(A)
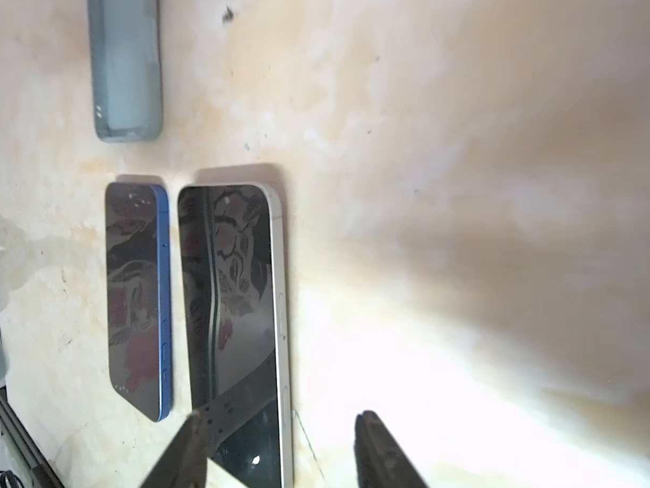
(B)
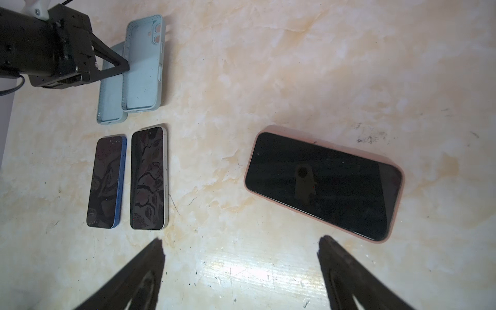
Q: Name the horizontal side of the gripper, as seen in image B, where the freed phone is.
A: right
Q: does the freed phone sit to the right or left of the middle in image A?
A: left
